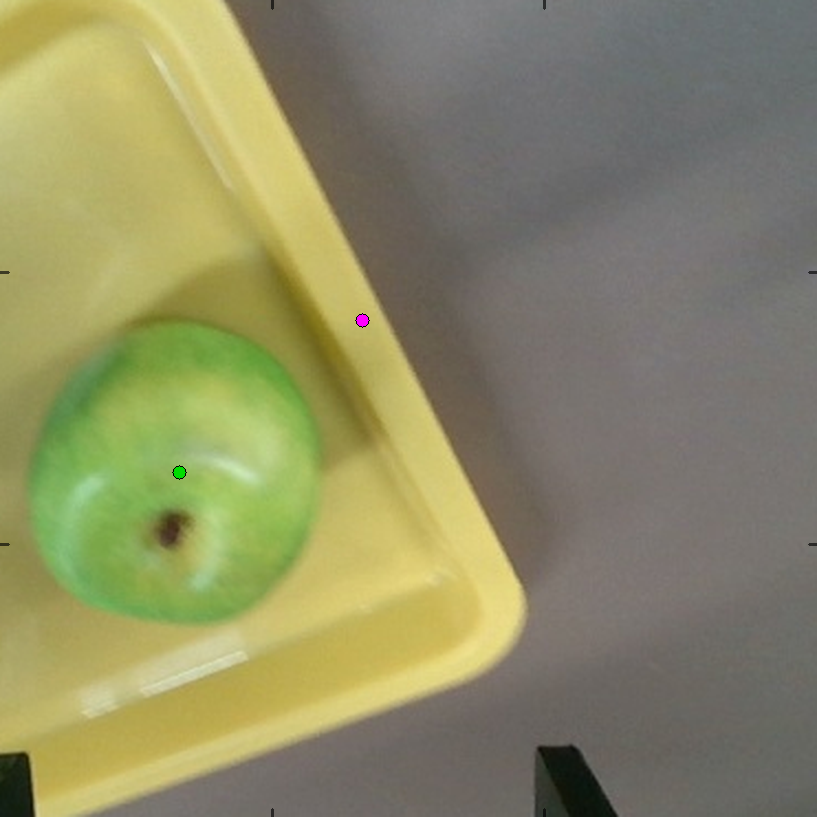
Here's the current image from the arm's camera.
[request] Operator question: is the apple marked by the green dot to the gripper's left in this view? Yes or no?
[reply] yes
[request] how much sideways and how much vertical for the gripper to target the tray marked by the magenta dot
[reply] 17 mm right, 87 mm up
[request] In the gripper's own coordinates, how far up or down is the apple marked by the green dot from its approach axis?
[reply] 51 mm up
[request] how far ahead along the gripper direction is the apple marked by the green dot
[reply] 45 mm
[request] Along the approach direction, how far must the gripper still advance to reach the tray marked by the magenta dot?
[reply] 72 mm
